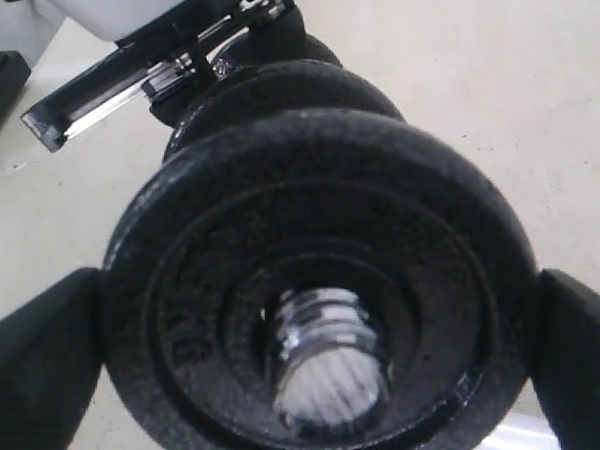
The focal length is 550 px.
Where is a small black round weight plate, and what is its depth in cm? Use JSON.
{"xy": [353, 201], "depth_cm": 9.3}
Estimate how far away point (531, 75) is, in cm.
42.1
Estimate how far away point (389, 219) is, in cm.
9.4
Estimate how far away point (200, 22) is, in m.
0.201
